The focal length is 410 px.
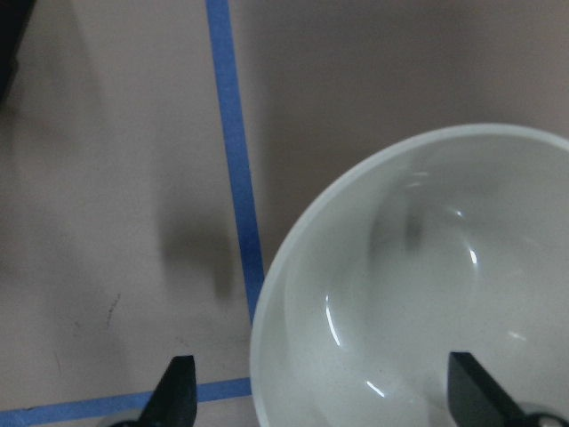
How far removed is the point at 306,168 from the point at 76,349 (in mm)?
142

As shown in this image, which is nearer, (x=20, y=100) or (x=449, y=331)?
(x=20, y=100)

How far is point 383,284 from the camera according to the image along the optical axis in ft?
0.673

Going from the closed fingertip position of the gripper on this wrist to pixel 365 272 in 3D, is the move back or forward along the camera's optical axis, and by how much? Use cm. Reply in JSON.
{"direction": "forward", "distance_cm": 4.3}

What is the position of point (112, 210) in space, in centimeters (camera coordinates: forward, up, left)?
(19.2, 0.2, 8.1)

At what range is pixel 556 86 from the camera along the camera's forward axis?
0.657ft

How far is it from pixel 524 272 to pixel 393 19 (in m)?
0.140

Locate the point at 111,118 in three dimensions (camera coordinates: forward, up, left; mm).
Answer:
(185, 43, 79)

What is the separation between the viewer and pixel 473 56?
19.4 cm

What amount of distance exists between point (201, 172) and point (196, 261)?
1.70 inches

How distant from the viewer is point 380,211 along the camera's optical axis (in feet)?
0.659

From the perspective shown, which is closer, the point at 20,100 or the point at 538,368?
the point at 20,100

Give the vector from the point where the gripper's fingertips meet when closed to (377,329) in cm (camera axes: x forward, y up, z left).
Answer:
(4.8, 0.0, -3.3)

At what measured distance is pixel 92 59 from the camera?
18.1cm

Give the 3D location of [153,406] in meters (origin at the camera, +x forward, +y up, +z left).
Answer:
(0.112, -0.052, 0.036)

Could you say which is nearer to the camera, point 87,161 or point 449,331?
point 87,161

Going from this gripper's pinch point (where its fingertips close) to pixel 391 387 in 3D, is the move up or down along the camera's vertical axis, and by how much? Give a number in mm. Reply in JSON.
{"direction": "down", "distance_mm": 30}

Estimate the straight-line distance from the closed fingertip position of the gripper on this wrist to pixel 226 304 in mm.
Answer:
62

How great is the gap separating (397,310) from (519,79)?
12.7 centimetres

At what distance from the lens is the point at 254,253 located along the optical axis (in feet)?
0.656

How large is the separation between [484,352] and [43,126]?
240 mm

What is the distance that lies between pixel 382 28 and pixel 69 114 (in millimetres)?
146

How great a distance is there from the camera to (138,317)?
7.90 inches

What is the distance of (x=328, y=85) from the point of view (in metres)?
0.191

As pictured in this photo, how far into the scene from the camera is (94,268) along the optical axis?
0.640 ft
